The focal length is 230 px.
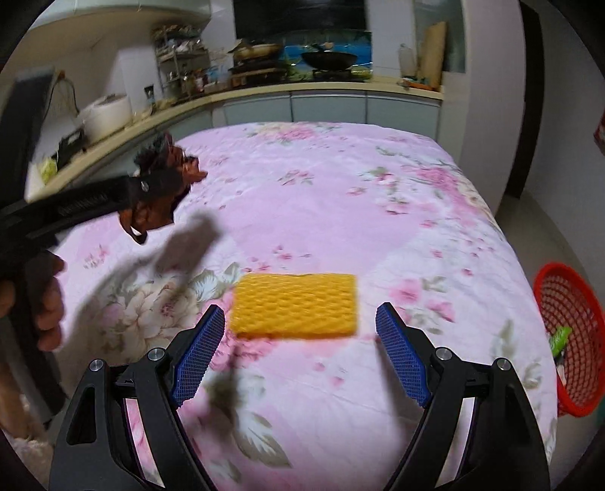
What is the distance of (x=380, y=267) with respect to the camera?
0.17 m

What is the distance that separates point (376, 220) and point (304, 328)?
134 mm

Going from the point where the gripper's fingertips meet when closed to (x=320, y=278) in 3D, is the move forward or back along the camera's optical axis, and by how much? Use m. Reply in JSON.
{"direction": "forward", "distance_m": 0.020}

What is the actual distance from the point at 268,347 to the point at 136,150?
82.9cm

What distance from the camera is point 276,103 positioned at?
3.197 ft

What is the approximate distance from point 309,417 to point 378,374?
4.4cm

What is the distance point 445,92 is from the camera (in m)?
0.73

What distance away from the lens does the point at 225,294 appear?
0.539 feet

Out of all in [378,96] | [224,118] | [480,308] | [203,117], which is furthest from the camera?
[224,118]

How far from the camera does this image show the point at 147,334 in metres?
0.14

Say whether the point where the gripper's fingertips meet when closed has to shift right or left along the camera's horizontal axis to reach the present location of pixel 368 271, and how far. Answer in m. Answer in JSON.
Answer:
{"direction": "right", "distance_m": 0.050}

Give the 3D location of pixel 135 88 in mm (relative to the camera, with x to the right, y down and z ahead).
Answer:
(-889, -863, 781)

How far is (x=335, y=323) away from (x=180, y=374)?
0.09 meters

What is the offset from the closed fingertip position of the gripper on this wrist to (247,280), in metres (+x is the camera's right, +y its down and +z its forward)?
(-0.036, -0.015, 0.022)

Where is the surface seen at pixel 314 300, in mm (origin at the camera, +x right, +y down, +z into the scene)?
(9, 31, 135)

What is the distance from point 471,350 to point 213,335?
15.3 centimetres

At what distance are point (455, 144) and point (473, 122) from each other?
0.491 feet

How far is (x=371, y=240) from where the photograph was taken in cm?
19.4

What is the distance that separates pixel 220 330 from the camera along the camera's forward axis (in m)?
0.11

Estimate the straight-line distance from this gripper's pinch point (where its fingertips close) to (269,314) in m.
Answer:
0.02

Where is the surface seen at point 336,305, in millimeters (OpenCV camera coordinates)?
(21, 33, 132)

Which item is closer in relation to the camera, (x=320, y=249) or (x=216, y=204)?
(x=320, y=249)

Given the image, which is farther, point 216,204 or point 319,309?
point 216,204

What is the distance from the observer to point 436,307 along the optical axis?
13.6 cm

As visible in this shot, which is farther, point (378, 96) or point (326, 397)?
point (378, 96)

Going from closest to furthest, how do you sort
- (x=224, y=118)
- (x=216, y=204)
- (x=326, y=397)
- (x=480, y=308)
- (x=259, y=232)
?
1. (x=326, y=397)
2. (x=480, y=308)
3. (x=259, y=232)
4. (x=216, y=204)
5. (x=224, y=118)

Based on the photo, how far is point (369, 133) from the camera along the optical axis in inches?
16.79
